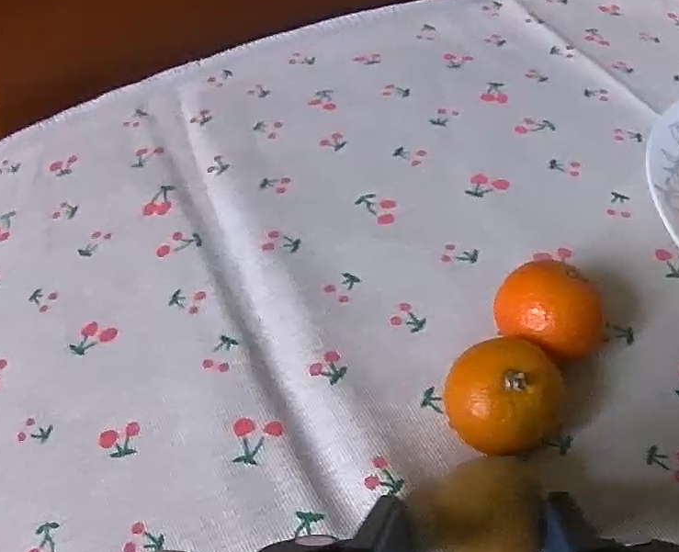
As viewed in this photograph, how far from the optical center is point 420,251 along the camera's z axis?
0.24 meters

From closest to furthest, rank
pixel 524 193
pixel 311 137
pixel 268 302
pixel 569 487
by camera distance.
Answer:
pixel 569 487
pixel 268 302
pixel 524 193
pixel 311 137

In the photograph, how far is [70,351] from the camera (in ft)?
0.74

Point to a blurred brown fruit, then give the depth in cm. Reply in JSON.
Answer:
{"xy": [485, 519], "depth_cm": 14.7}

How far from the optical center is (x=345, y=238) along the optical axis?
24.5 cm

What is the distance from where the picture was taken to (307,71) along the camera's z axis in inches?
13.06

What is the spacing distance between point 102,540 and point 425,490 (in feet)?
0.30

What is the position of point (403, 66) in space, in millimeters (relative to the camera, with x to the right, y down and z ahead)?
(29, -103, 327)

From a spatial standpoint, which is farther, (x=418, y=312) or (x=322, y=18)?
(x=322, y=18)

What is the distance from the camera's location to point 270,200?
0.26 m

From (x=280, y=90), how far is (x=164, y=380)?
16.4cm

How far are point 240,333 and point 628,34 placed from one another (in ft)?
0.90

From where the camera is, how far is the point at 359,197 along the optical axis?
0.855ft

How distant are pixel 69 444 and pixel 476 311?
5.36 inches

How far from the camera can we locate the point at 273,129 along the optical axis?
298 mm

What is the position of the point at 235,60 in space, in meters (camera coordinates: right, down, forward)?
(-0.057, -0.111, 0.342)

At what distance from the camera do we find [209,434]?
0.638ft
